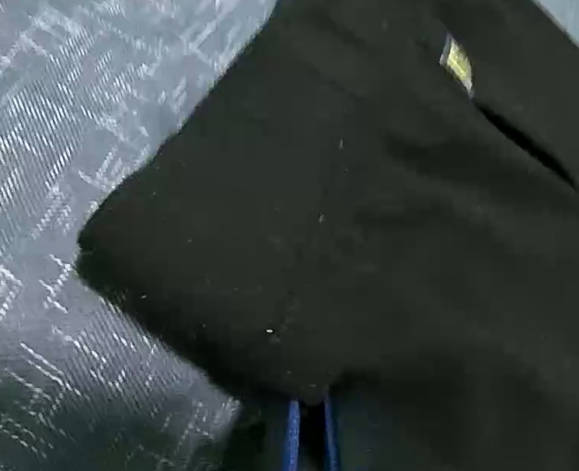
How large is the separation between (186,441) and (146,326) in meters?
0.032

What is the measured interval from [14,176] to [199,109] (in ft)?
0.198

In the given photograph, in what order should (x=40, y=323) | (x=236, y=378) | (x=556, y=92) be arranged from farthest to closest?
(x=556, y=92)
(x=236, y=378)
(x=40, y=323)

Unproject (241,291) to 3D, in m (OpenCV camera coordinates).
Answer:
(-0.012, 0.014, 0.121)

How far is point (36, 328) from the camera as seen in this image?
0.106 meters

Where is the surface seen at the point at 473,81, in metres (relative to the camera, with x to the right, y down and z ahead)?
(0.098, -0.084, 0.237)

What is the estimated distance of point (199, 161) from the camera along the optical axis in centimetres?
13.4

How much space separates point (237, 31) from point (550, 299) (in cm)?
18.3

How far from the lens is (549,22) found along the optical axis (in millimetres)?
325

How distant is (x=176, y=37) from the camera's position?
163 mm

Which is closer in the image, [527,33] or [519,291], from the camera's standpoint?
[519,291]

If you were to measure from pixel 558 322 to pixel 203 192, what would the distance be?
0.172 meters

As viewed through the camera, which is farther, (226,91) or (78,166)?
(226,91)

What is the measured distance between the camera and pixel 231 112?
14.9cm

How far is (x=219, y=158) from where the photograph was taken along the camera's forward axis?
0.138 metres

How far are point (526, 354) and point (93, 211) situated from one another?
0.545 ft

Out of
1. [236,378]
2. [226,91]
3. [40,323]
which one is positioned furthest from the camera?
[226,91]

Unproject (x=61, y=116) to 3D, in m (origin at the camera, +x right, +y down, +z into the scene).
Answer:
(-0.068, -0.036, 0.129)

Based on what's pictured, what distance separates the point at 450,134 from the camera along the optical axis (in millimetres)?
198

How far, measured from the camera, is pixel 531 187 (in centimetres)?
22.1

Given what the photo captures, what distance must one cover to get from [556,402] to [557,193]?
0.384ft

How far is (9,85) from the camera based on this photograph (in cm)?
12.3
